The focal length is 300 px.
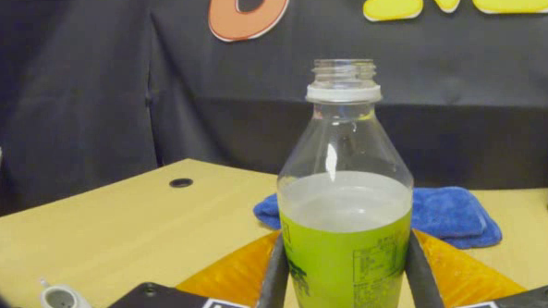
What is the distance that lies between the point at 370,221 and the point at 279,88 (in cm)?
55.5

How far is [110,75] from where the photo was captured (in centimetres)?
87.7

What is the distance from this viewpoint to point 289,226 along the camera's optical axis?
0.122m

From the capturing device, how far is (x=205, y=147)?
0.864 meters

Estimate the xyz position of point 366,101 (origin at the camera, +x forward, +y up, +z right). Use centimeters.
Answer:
(11.0, 2.3, 3.6)

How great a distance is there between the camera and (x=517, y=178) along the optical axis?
1.276 ft

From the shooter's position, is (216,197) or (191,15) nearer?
(216,197)

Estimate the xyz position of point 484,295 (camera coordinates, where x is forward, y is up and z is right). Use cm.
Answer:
(7.0, -5.9, 6.3)

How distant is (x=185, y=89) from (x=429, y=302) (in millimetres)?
892

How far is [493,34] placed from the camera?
32.6 cm

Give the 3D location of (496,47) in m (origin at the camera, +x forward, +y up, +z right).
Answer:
(0.330, 0.179, 0.338)

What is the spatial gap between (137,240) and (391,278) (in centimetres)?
41.9

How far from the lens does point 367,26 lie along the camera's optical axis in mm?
469

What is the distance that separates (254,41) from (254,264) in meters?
0.642

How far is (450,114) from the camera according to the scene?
41.1cm

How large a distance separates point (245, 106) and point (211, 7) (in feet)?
1.192

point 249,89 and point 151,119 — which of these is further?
point 151,119

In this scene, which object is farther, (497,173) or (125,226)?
(125,226)

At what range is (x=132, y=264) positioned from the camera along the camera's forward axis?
0.349 meters

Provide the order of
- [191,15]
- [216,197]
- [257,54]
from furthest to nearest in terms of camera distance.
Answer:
[191,15] > [257,54] > [216,197]

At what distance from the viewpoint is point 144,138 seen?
0.993m

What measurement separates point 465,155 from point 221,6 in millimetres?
736

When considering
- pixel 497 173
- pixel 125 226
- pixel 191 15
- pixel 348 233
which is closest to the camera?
pixel 348 233
